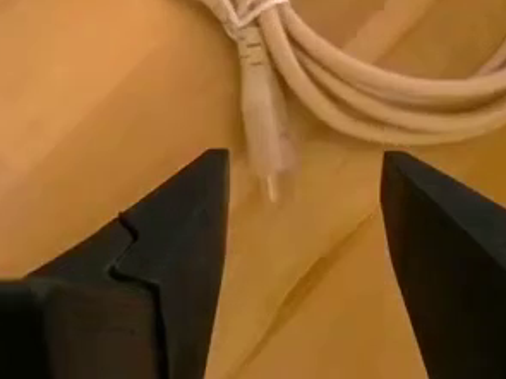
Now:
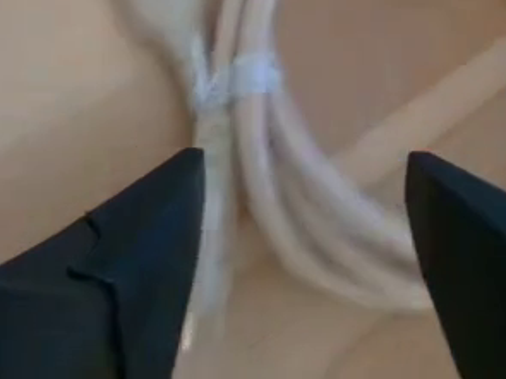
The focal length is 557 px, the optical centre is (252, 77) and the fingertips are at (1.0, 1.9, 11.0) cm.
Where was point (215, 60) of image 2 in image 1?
out of view
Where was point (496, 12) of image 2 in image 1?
out of view
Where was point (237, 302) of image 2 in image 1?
[306, 160]
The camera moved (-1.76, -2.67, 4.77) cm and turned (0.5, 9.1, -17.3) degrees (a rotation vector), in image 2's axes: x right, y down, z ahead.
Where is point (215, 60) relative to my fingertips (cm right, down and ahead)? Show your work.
Same point in image 1: out of view, so can't triangulate
Depth: about 15.0 cm
Right of the camera = (x - centre x) * depth / focal length = (215 - 252) * 15.0 / 557 = -1.0 cm
Down from the camera = (y - centre y) * depth / focal length = (60 - 77) * 15.0 / 557 = -0.5 cm
Offset = (right, down, depth) - fingertips = (-1.0, -0.5, 15.0) - (1.0, 1.9, 11.0) = (-2.0, -2.4, 4.0) cm
Is that point where the fingertips would close? no
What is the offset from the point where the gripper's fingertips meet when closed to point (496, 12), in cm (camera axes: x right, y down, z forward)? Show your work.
Same point in image 1: out of view, so can't triangulate
Depth: about 17.9 cm
Right of the camera = (x - centre x) * depth / focal length = (496 - 252) * 17.9 / 557 = 7.8 cm
Down from the camera = (y - centre y) * depth / focal length = (12 - 77) * 17.9 / 557 = -2.1 cm
Offset = (right, down, depth) - fingertips = (7.8, -2.1, 17.9) - (1.0, 1.9, 11.0) = (6.8, -4.0, 6.9) cm
Is that point where the fingertips would close? no
